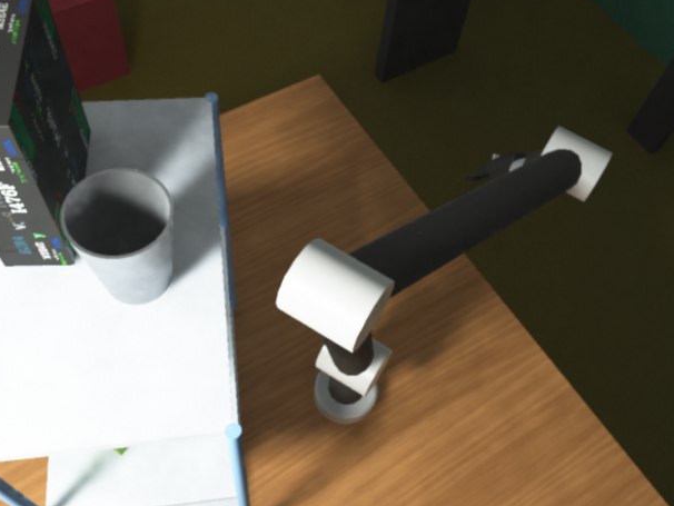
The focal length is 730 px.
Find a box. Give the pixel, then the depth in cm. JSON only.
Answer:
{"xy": [7, 115], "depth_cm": 51.8}

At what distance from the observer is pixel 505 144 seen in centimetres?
267.9

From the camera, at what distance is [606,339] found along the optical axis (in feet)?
7.540

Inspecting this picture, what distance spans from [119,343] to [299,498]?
1.768 ft

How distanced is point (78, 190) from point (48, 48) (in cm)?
12.3

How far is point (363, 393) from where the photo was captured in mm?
1011

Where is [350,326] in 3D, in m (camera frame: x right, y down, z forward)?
(0.012, 0.065, 0.638)

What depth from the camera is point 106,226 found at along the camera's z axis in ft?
2.133

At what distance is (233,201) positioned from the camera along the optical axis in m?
1.341

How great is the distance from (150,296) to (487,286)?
77.2cm

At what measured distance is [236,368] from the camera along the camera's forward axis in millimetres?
1164

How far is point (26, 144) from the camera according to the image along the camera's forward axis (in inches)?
21.62

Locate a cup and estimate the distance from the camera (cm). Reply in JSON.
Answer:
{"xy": [120, 228], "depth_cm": 66.3}

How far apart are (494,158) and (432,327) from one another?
0.997 feet

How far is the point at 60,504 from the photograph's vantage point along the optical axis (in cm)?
80.7

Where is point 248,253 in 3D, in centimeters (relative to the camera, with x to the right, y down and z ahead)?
(-15.5, 0.0, 128.8)
